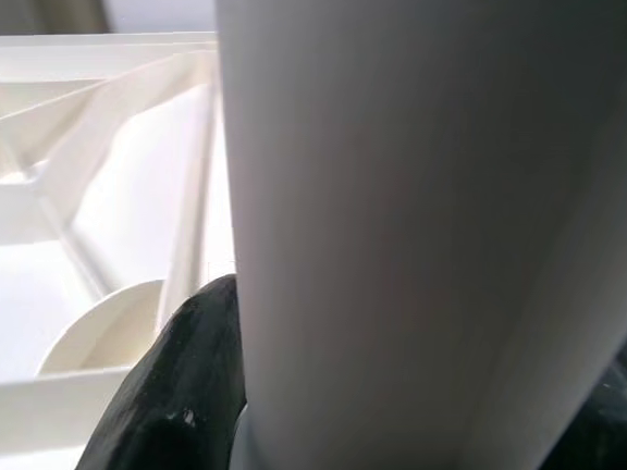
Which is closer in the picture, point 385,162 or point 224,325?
point 385,162

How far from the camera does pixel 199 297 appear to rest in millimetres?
75

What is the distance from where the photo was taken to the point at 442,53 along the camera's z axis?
4.2cm

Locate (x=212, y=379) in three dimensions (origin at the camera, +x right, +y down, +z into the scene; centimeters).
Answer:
(-1.4, 2.0, 6.1)

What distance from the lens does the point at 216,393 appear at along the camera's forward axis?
61 millimetres

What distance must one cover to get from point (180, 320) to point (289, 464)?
2.7 cm

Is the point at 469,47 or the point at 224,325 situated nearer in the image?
the point at 469,47

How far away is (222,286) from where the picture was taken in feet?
0.251

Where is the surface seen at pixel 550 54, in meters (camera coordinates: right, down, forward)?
(0.022, -0.017, 0.040)

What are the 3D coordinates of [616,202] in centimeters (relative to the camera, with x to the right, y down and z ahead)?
(3.4, -0.4, 5.0)

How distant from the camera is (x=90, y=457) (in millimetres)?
56

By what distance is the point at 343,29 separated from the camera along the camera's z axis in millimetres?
44

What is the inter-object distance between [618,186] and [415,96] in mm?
25

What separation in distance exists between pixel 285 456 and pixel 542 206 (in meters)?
0.047

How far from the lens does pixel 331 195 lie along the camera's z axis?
0.050m

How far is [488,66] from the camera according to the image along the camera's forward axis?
41mm

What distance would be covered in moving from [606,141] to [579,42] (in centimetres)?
1.1

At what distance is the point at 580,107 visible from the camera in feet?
0.140
